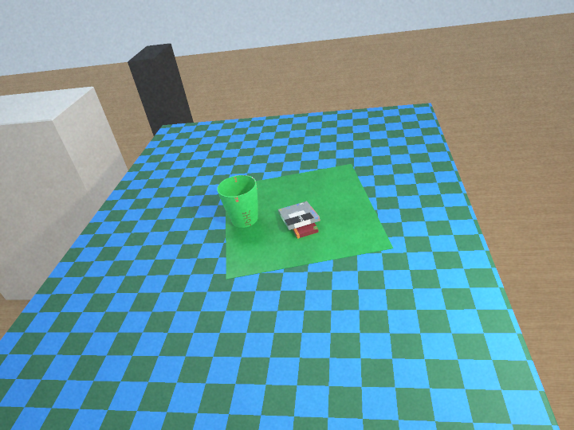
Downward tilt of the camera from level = 36 deg
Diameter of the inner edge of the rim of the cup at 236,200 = 81mm
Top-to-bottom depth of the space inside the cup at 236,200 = 88mm
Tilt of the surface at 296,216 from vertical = 80 deg
